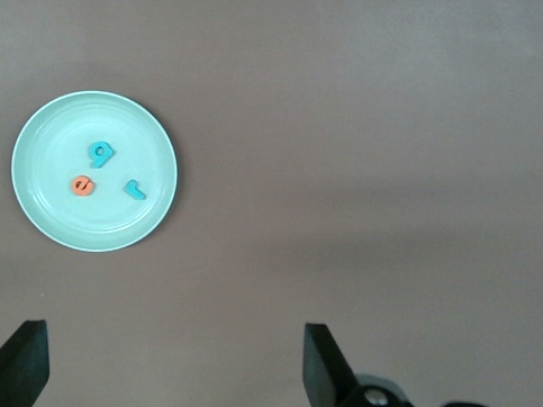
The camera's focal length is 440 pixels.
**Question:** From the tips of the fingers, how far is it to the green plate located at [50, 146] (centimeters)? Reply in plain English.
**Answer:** 42.5 cm away.

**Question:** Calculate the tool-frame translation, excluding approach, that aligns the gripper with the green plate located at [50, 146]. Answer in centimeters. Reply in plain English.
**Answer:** You'd move 18.1 cm to the left and 5.1 cm up.

